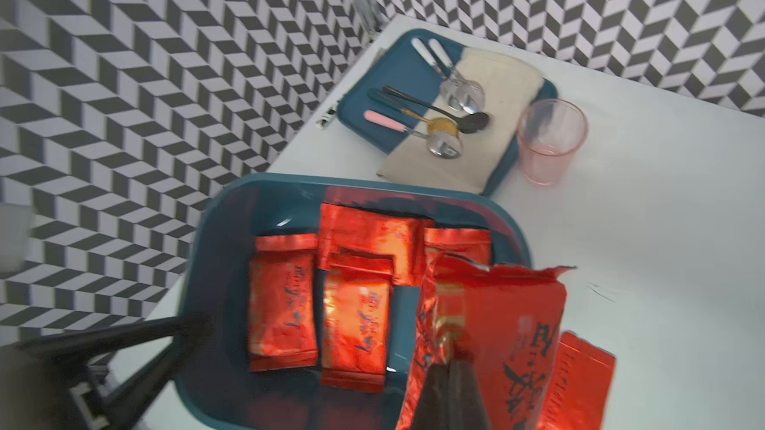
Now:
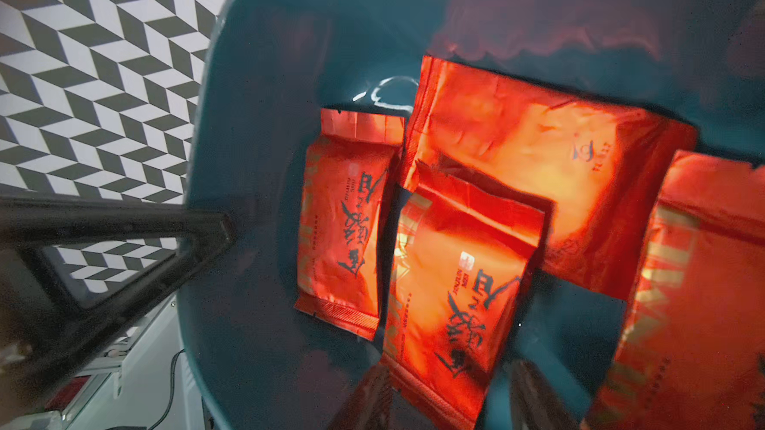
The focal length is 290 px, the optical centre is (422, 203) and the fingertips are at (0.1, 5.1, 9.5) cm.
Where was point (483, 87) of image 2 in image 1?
[355, 215]
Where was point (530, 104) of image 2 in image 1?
[376, 220]
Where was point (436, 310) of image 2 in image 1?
[353, 321]
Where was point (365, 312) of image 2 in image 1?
[306, 350]
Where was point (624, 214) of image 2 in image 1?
[418, 253]
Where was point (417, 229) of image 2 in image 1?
[336, 285]
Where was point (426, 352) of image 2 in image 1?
[350, 349]
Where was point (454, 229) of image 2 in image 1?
[355, 278]
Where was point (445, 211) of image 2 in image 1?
[349, 272]
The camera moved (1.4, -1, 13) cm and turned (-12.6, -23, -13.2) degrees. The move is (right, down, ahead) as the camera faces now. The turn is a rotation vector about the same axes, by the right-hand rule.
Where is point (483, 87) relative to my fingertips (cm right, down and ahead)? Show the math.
Same point in image 1: (355, 215)
Lens distortion: small, but non-square pixels can throw off triangulation
Depth by eye ~ 10.7 cm
Right of the camera ~ 2.2 cm
Down from the camera ~ -4.0 cm
From the fingertips = (right, down, depth) - fingertips = (2.2, -4.0, 10.7) - (0.1, 5.1, 9.5) = (2.1, -9.1, 1.2) cm
If I closed now, would that point be between the fingertips? no
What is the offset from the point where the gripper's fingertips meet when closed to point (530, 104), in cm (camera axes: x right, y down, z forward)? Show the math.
Same point in image 1: (376, 220)
Lens distortion: small, but non-square pixels can throw off triangulation
Depth by eye ~ 9.9 cm
Right of the camera ~ 3.7 cm
Down from the camera ~ -3.2 cm
From the fingertips = (right, down, depth) - fingertips = (3.7, -3.2, 9.9) - (0.1, 5.1, 9.5) = (3.6, -8.3, 0.4) cm
If I closed now, would that point be between the fingertips? no
